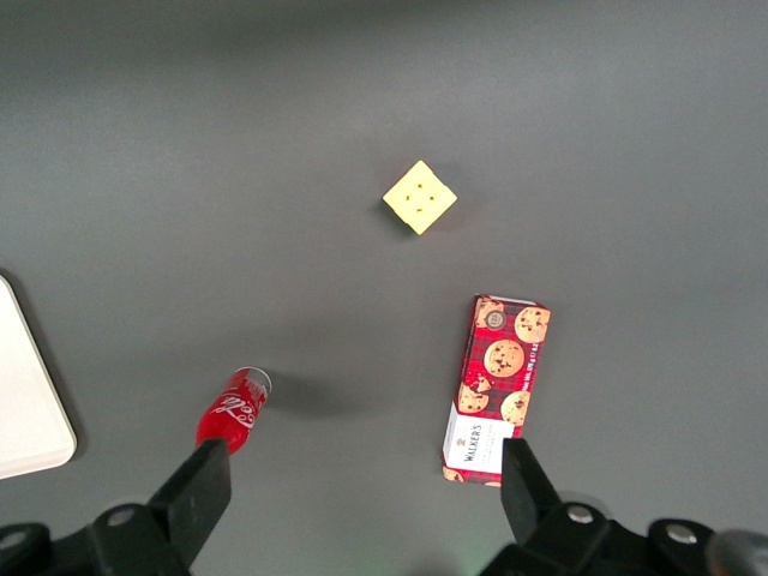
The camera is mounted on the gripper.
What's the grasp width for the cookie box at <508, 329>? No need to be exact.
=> 9 centimeters.
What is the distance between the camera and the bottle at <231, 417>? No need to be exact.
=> 47 centimeters.
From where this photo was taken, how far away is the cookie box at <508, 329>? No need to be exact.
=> 54 centimeters.
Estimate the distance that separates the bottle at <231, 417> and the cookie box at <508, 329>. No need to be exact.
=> 32 centimeters.
